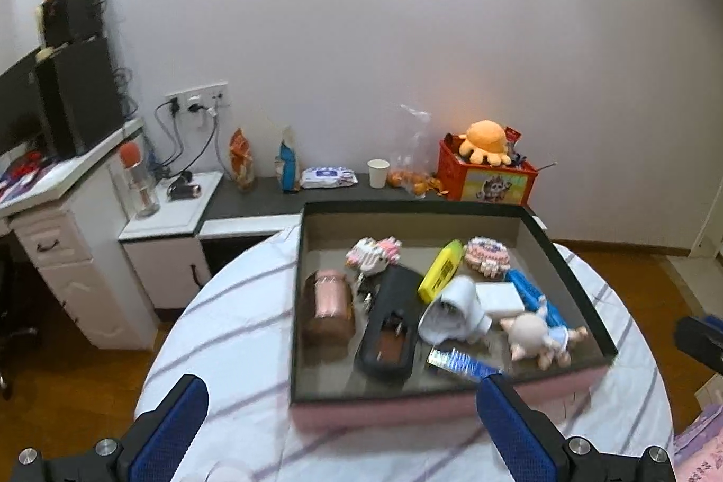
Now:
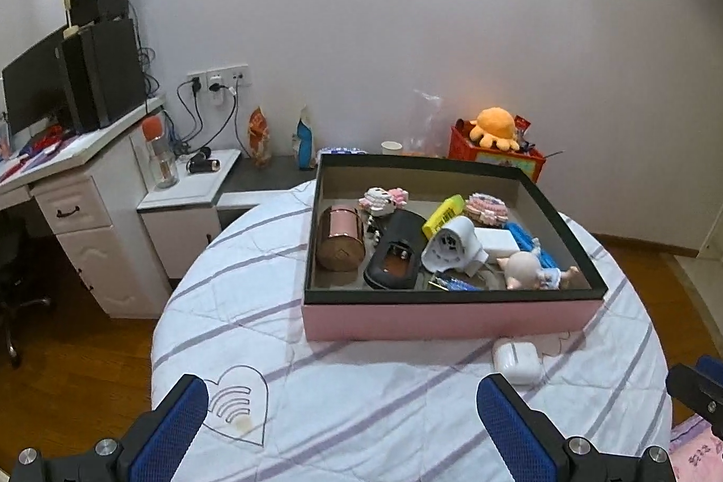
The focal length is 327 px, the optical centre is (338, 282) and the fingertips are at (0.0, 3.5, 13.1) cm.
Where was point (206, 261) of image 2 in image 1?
[184, 332]
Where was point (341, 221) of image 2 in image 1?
[328, 295]
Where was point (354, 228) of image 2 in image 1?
[343, 300]
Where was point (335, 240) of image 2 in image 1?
[321, 319]
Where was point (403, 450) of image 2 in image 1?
out of view
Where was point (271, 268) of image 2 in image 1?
[253, 343]
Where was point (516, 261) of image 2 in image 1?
[522, 327]
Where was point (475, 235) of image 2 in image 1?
[477, 298]
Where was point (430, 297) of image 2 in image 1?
[427, 390]
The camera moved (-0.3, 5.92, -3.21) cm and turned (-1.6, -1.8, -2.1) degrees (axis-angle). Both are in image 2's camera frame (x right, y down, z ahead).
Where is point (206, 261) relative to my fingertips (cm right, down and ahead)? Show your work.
Match in image 1: (184, 332)
Lens distortion: too large to triangulate
Depth ≈ 33.6 cm
Right of the camera ≈ -14.4 cm
Down from the camera ≈ -2.3 cm
Offset = (right, down, depth) − fingertips = (-14.4, -2.3, 33.6) − (0.0, 3.5, 13.1) = (-14.4, -5.8, 20.5) cm
Is that point where the fingertips would close? no
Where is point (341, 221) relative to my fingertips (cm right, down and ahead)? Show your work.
Match in image 1: (328, 295)
Lens distortion: small
Without the rotation = (328, 295) rotated by (1.6, 1.8, 2.1) degrees = (338, 286)
Parallax in y = 286 − 221 = 65 px
Pixels from centre = 286 − 282 = 4 px
Depth = (focal length × move down − pixels from centre × move ahead) / parallax = (327 × 5.92 − 4 × (-3.21)) / 65 = (1935.84 − (-12.84)) / 65 = 1948.68 / 65 = 30.0 cm
Right of the camera = (x − centre x) × depth / focal length = (341 − 338) × 30.0 / 327 = 0.3 cm
Down from the camera = (y − centre y) × depth / focal length = (221 − 282) × 30.0 / 327 = -5.6 cm
Offset = (right, down, depth) − fingertips = (0.3, -5.6, 30.0) − (0.0, 3.5, 13.1) = (0.3, -9.1, 16.9) cm
Is that point where the fingertips would close? no
